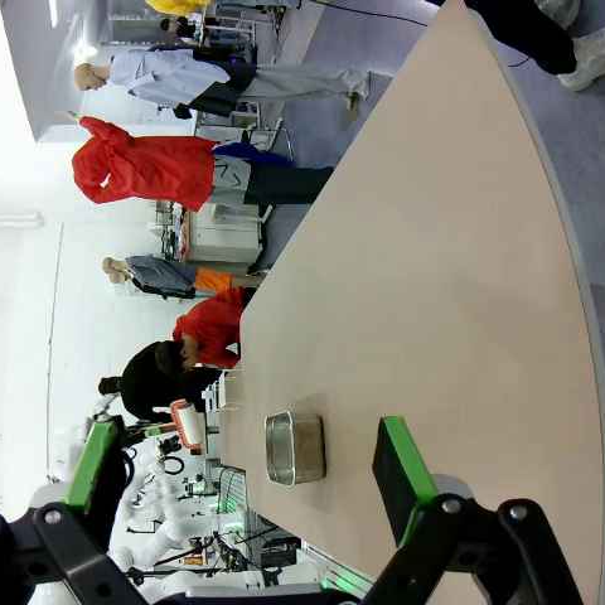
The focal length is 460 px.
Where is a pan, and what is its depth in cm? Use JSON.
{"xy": [294, 446], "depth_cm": 69.0}
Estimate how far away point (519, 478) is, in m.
0.300
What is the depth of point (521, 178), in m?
0.314
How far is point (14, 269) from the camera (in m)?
4.725
